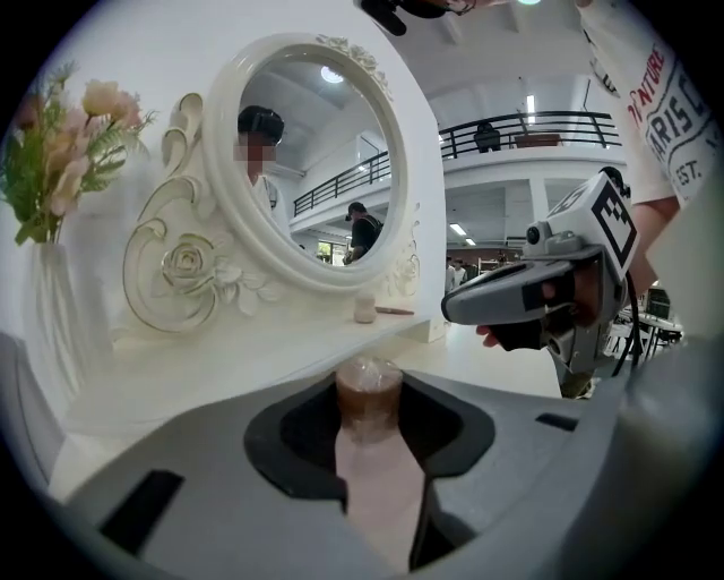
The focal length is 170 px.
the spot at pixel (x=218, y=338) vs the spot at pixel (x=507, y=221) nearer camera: The spot at pixel (x=218, y=338).
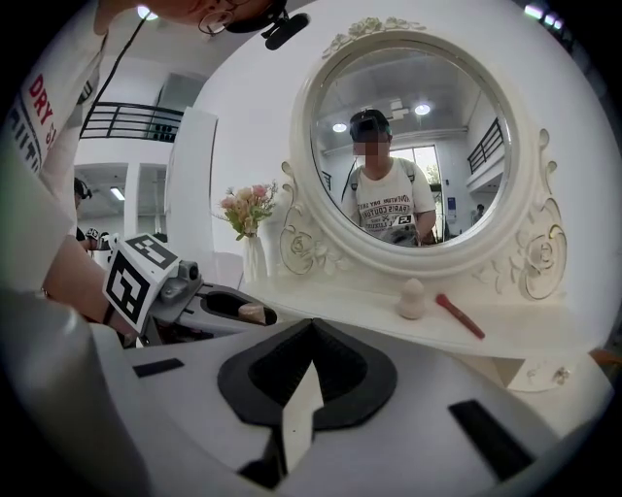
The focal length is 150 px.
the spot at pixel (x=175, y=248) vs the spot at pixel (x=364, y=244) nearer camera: The spot at pixel (x=364, y=244).
